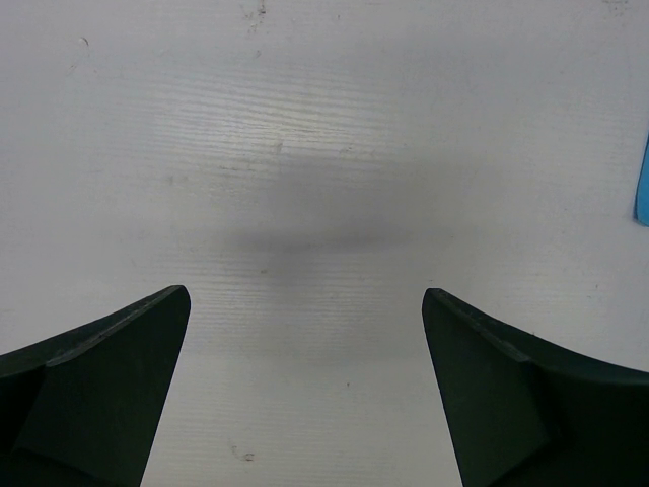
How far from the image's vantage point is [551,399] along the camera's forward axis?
0.07 meters

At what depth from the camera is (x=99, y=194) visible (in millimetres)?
225

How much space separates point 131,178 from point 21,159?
6.1 cm

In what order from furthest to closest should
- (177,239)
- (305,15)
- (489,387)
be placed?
(177,239) → (305,15) → (489,387)

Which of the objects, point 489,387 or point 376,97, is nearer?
point 489,387

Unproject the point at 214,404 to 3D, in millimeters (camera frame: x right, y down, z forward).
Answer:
(-69, 100, 255)

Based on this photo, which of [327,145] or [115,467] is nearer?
[115,467]

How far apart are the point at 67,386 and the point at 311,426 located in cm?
20.9

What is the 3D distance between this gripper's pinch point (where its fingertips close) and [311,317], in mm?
100

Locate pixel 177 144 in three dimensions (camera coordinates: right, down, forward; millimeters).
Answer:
(-80, -59, 221)

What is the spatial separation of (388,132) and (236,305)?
0.14 meters

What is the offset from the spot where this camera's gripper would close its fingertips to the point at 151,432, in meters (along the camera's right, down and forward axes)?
(-0.045, 0.038, -0.031)

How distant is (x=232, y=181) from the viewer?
0.744 feet

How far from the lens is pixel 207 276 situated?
0.779 feet

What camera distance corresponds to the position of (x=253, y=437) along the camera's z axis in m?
0.26

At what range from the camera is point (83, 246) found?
230mm

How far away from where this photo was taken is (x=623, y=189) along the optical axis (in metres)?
0.24

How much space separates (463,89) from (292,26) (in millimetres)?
101

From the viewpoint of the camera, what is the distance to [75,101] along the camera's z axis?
0.21 m

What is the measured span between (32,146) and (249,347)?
0.17 meters

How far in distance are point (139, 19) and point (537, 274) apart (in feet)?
0.90

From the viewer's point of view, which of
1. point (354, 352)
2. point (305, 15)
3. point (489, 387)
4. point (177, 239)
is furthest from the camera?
point (354, 352)

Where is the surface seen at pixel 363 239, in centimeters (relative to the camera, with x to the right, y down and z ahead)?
(2.6, -0.6, 23.7)

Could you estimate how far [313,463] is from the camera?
0.27 meters

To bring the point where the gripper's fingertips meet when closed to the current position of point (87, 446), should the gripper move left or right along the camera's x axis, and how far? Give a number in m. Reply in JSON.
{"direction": "left", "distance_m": 0.046}

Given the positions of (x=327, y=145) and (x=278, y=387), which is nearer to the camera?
(x=327, y=145)

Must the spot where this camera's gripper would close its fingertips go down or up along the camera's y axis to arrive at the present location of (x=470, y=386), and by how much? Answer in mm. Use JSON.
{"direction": "down", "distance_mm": 19}
